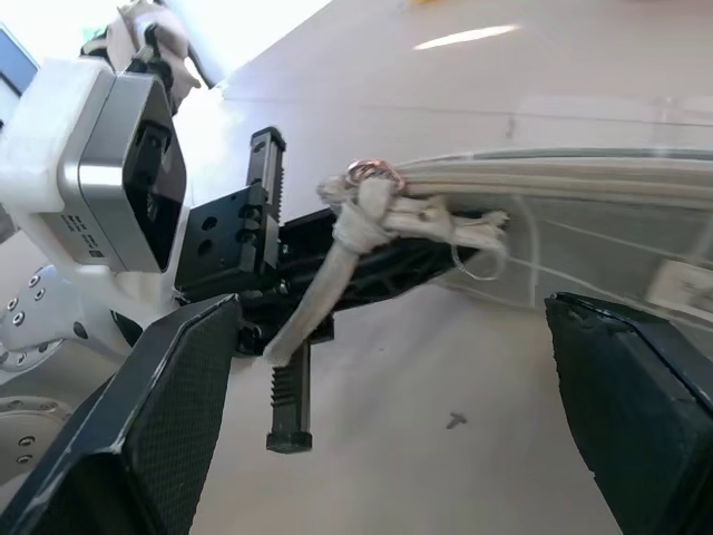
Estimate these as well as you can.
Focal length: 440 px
[request] What's the depth of pixel <212, 318> in this frame? Answer in inches. A rough figure will do.
[reply] 3 in
[request] Next, the distance between pixel <591, 299> and pixel <453, 255>. Answer in inches. A rough figure will do.
[reply] 2 in
[request] By how much does the camera's distance to pixel <453, 255> exceed its distance to pixel <591, 299>? Answer in inches. A rough figure will do.
[reply] 2 in
[request] Compute the depth of pixel <174, 145> in camera coordinates. Answer in inches. A rough figure will do.
[reply] 5 in
[request] Using depth, how far is pixel <352, 268> from pixel <140, 81>? Answer in inches. A rough figure will do.
[reply] 3 in
